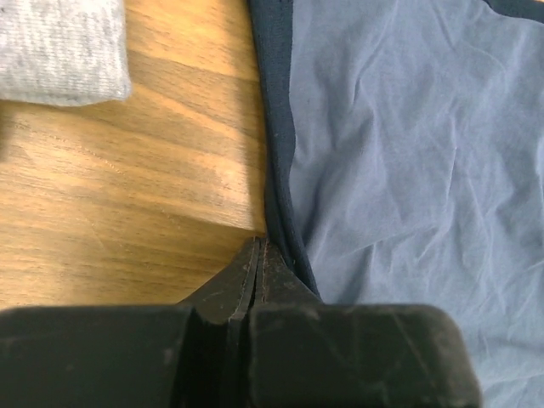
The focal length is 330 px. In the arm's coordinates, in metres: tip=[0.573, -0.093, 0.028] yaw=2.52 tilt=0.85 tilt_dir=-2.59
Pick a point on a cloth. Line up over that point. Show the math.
Cloth: at (63, 50)
Going straight down, the gripper lands at: (258, 243)
Gap right in the image ≈ -0.065 m
Gap up in the image ≈ 0.063 m
Image right, in the arm's axes = (cos(yaw), sin(yaw)) = (cos(2.52), sin(2.52)) = (-0.813, 0.582)
Image up, in the arm's axes = (-sin(yaw), cos(yaw)) = (-0.582, -0.813)
Move = gap right × image right + gap up × image up = -0.065 × (-0.813, 0.582) + 0.063 × (-0.582, -0.813) = (0.016, -0.089) m
Goal = tip + move = (0.573, -0.093) + (0.016, -0.089) = (0.589, -0.182) m
Distance to move = √(0.016² + (-0.089)²) = 0.090 m
Lined up already (within 0.02 m)? 0.090 ≥ 0.02, so no
